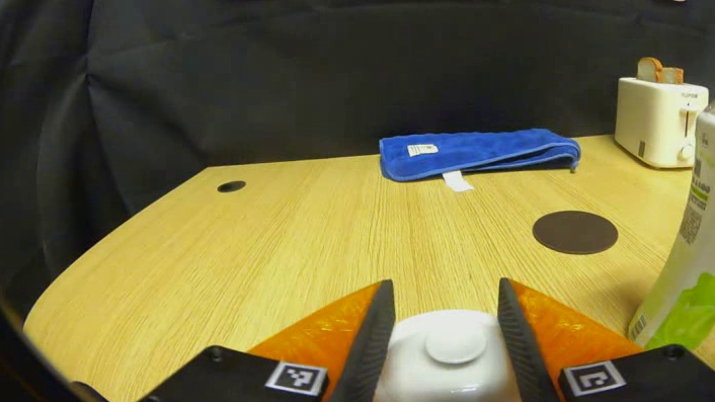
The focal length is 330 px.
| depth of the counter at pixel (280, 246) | 38.7 cm |
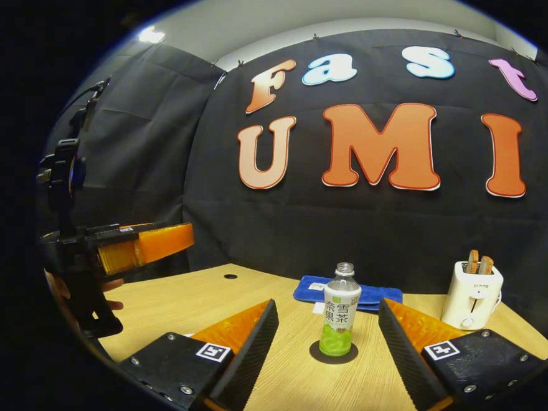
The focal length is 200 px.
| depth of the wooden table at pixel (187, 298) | 46.3 cm |
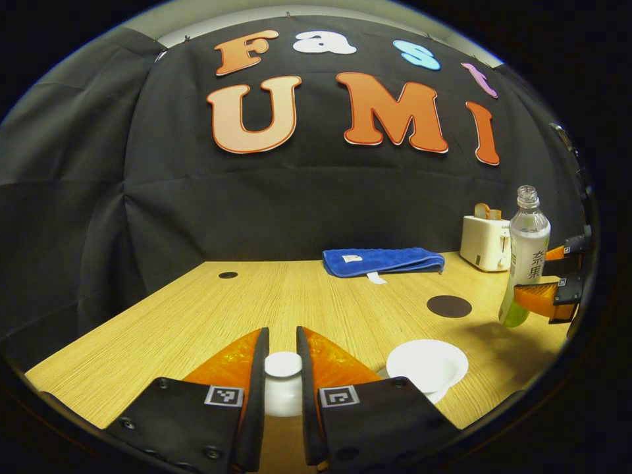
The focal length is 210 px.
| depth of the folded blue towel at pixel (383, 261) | 59.8 cm |
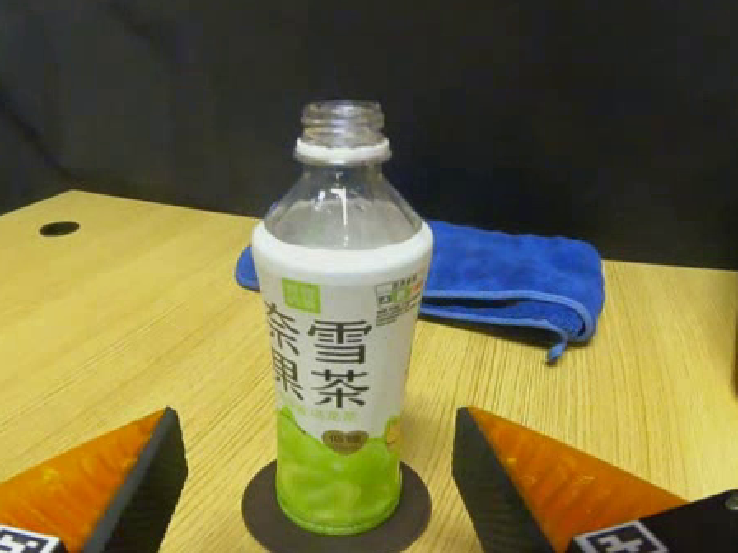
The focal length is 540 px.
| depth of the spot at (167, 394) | 30.8 cm |
